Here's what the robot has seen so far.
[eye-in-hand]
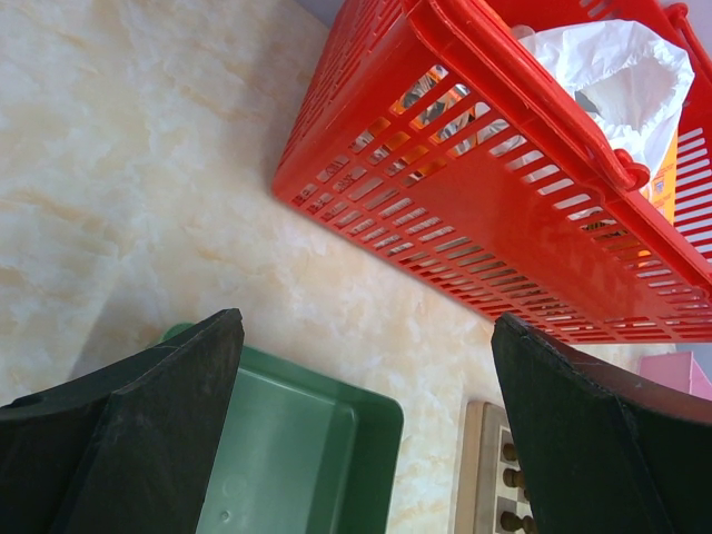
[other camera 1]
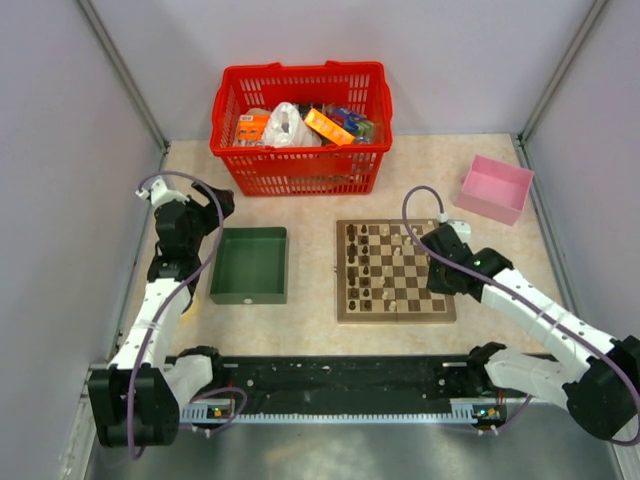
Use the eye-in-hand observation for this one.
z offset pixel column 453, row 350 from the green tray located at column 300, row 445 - 13 centimetres
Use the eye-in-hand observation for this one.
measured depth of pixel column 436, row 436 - 41 centimetres
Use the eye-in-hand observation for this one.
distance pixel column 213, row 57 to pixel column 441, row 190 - 24 centimetres
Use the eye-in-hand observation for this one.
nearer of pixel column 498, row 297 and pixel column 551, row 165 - pixel column 551, row 165
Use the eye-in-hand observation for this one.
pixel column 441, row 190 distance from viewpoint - 30 centimetres
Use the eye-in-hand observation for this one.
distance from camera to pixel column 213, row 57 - 38 centimetres
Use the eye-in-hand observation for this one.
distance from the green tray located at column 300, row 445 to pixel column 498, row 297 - 23 centimetres
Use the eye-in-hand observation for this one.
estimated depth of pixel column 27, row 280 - 26 centimetres
